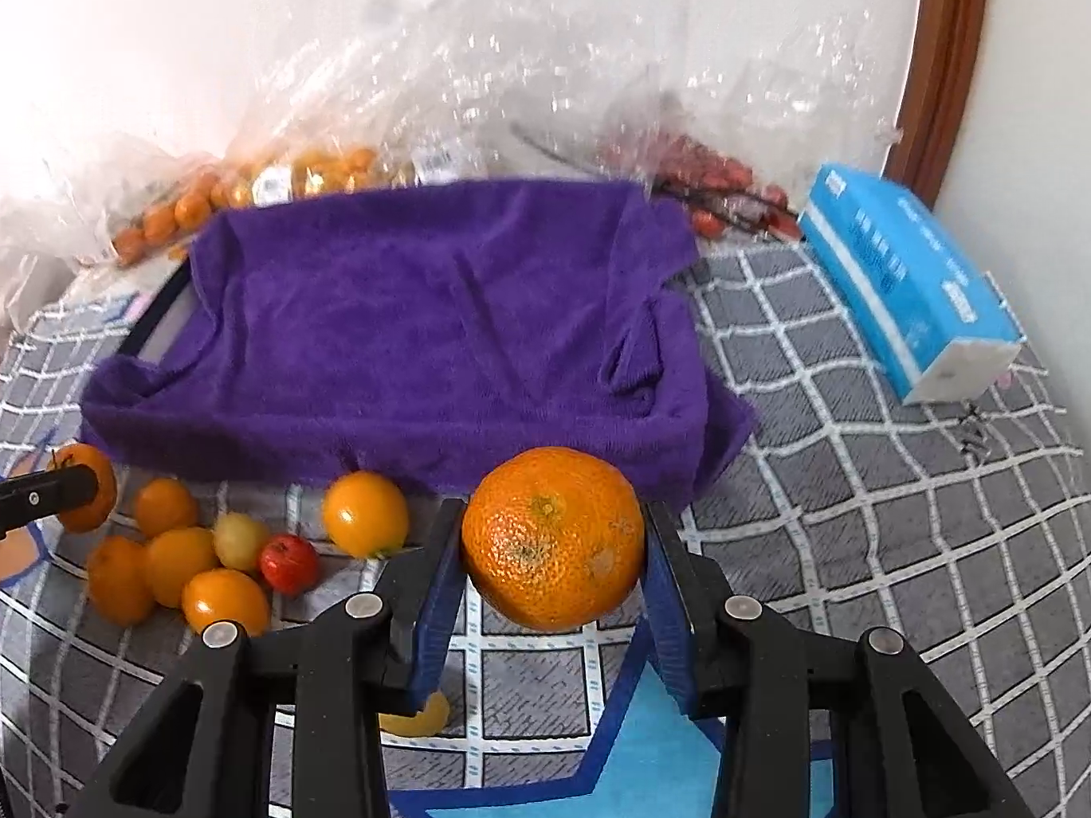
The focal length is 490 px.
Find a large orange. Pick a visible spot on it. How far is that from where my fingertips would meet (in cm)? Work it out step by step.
Where the fingertips would meet: at (558, 525), depth ≈ 12.9 cm
Large orange: at (555, 531), depth ≈ 9.6 cm
Forward = object depth − fingertip depth = 9.6 − 12.9 = -3.3 cm
Right of the fingertips ≈ -0.1 cm
Down from the fingertips ≈ -0.8 cm
Straight-line distance = √(forward² + right² + down²) = √((-3.3)² + (-0.1)² + (-0.8)²) = 3.4 cm
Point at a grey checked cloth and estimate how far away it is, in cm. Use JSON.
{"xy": [856, 514], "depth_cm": 17.4}
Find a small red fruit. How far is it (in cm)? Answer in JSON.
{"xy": [289, 561], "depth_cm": 16.0}
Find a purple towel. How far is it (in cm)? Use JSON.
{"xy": [422, 338], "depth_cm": 25.4}
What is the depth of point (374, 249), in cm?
31.0
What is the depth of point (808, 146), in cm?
34.8
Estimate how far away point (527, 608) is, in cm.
9.5
